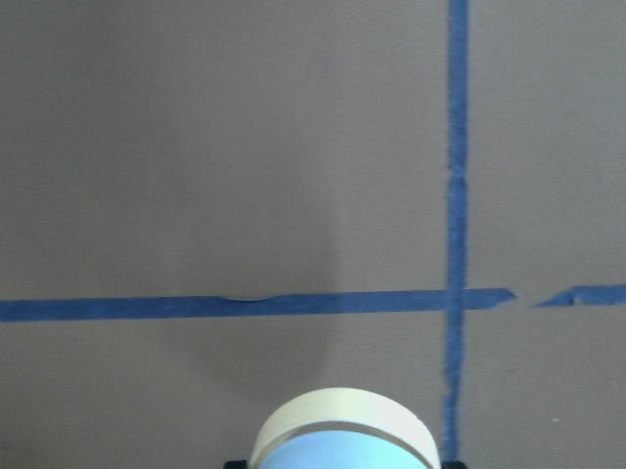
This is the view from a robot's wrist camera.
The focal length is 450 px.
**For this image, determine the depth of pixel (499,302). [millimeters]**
226 mm

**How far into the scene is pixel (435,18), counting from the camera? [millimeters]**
216 mm

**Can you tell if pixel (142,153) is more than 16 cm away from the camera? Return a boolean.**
true

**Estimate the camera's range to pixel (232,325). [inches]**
8.6 in

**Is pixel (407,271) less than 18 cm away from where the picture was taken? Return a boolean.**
false

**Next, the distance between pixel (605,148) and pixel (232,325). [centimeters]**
20.4 cm

